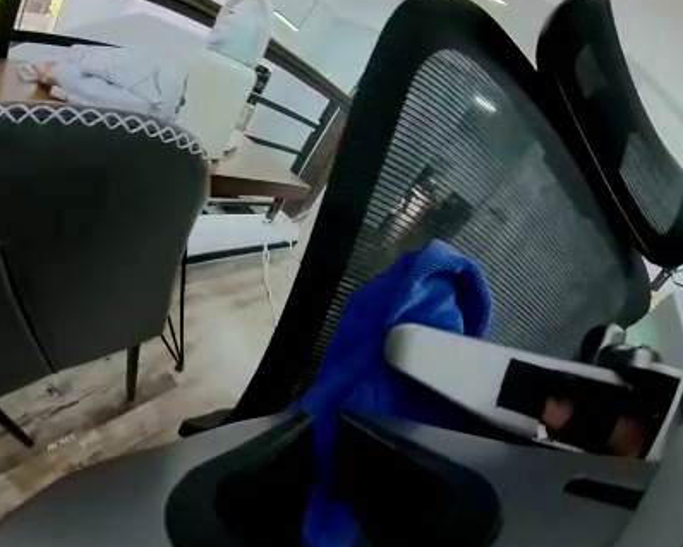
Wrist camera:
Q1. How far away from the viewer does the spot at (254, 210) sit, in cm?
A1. 170.3

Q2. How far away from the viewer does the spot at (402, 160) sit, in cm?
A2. 17.7

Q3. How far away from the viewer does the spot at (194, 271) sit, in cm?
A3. 111.2

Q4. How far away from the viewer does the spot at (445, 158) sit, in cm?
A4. 18.6

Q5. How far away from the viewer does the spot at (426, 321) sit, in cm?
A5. 12.9

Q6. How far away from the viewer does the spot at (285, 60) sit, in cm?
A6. 86.9

